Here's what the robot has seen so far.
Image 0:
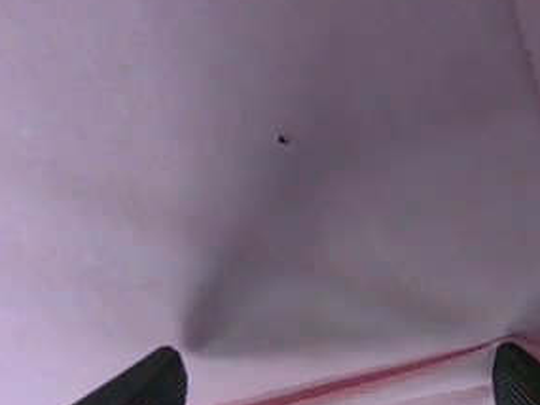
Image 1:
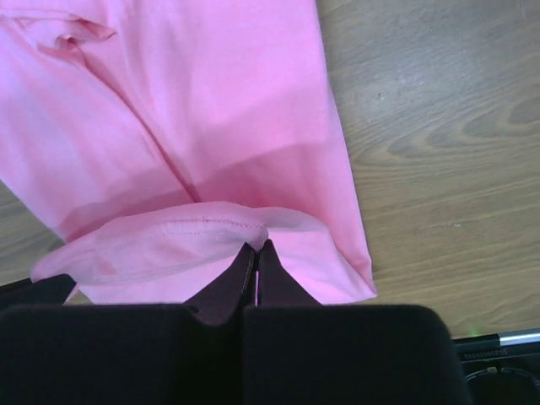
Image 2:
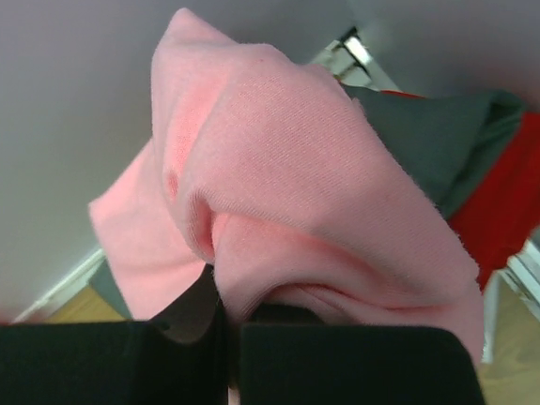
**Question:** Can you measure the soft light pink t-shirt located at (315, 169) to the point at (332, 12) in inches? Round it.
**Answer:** Approx. 11 inches

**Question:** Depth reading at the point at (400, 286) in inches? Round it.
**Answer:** Approx. 4 inches

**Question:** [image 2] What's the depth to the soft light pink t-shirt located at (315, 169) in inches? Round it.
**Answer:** Approx. 4 inches

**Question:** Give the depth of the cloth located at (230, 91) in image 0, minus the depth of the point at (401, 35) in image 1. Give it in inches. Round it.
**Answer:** -2 inches

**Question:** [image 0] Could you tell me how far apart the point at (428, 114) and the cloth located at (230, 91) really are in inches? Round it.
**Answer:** Approx. 1 inch

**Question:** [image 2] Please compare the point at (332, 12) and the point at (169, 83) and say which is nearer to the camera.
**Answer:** The point at (169, 83)

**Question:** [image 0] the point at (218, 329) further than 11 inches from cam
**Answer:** No

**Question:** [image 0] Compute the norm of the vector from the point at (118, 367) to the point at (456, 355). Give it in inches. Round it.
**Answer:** Approx. 3 inches

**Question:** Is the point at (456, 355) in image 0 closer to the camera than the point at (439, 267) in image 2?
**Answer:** No

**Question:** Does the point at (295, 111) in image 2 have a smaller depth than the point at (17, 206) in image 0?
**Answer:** Yes

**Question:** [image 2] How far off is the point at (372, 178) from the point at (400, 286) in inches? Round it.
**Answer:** Approx. 1 inch

